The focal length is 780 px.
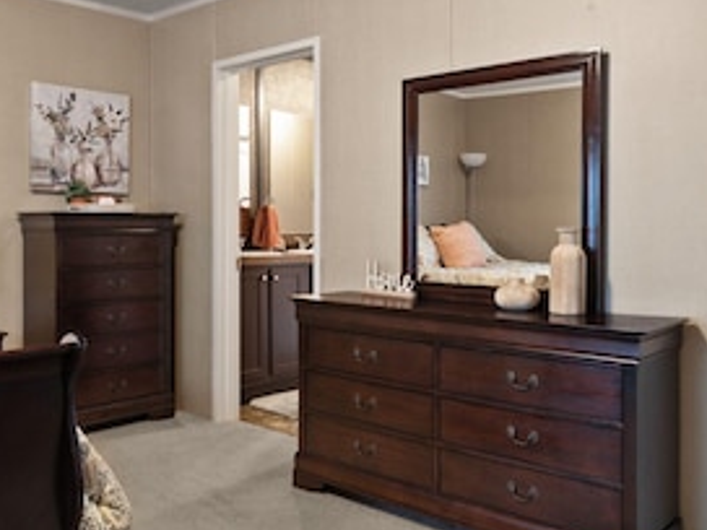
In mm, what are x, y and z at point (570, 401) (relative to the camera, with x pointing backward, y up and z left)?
(-2643, -449, -715)

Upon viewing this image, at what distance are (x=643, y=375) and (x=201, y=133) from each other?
3.04m

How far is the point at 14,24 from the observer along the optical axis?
170 inches

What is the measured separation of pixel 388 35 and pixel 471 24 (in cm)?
48

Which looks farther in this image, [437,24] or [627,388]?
[437,24]

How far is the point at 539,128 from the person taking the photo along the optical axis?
3216 millimetres

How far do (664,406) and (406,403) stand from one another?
3.06 ft

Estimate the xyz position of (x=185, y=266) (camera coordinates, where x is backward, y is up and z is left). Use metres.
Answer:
(-4.85, 0.00, 1.06)

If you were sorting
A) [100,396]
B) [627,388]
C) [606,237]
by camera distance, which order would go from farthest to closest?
[100,396] → [606,237] → [627,388]

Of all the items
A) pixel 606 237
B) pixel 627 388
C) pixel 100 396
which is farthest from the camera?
pixel 100 396

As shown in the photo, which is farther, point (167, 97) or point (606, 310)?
point (167, 97)

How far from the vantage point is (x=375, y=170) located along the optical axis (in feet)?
12.5

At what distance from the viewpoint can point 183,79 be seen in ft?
15.7

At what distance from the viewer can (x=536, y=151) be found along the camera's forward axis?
3216mm

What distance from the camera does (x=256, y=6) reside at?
4328mm

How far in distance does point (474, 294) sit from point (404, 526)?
977 mm

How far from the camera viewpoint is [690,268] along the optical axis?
2.82 meters

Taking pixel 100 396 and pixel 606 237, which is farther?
pixel 100 396

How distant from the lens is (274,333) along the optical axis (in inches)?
207

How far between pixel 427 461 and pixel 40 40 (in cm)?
328

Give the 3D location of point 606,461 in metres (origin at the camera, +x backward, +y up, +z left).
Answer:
(-2.58, -0.63, -0.81)

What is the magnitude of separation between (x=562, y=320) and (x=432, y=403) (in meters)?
0.59

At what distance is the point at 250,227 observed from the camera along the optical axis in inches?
226
